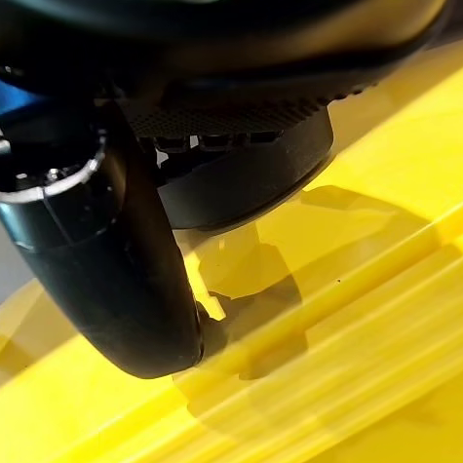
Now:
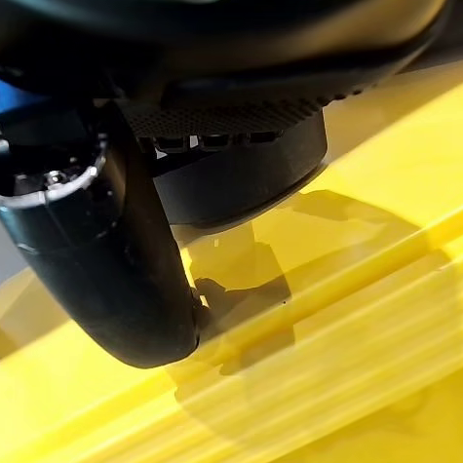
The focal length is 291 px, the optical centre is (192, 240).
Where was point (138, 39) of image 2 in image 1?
on the gripper
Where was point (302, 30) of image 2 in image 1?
on the gripper
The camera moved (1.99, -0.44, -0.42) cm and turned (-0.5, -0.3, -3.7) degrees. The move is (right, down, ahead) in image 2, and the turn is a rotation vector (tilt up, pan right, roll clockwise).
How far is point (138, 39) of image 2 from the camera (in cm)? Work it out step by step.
In image 1: it moves with the camera, so can't triangulate
Estimated depth ~ 4.2 cm
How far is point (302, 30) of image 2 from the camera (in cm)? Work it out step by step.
In image 1: it moves with the camera, so can't triangulate
Estimated depth ~ 4.3 cm
